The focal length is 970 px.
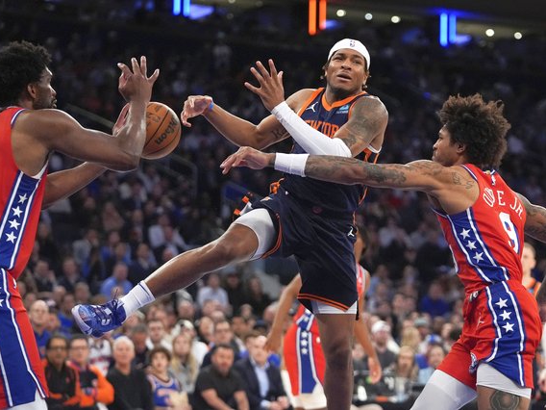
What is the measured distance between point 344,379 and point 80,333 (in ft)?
16.3

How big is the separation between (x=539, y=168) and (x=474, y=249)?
66.0ft

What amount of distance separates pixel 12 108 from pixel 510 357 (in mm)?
2879

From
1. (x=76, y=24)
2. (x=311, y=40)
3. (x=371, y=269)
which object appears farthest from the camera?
(x=311, y=40)

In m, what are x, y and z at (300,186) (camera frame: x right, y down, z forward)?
(0.17, -0.12, 6.13)

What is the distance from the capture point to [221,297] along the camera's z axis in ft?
47.4

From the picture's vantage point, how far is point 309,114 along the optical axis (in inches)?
246

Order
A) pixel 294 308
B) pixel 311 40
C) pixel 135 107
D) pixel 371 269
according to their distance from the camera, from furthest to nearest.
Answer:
pixel 311 40
pixel 371 269
pixel 294 308
pixel 135 107

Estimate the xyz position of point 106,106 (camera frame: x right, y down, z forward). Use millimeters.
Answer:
(-3282, -1939, 19068)

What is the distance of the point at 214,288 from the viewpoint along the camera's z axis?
1446cm

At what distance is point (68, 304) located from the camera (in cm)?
1213

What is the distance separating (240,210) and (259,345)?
5.10 m

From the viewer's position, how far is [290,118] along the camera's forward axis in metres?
5.68

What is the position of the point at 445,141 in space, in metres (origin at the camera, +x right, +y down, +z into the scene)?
(0.99, -0.36, 5.56)

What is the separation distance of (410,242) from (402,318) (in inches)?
177

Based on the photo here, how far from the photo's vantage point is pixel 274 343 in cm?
863

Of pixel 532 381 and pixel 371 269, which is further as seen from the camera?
pixel 371 269

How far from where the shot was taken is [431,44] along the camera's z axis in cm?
2869

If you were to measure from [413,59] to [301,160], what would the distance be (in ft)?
75.2

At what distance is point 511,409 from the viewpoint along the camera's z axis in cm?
510

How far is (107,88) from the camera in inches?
770

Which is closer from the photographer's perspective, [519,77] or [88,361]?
[88,361]

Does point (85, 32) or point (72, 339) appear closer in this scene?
point (72, 339)
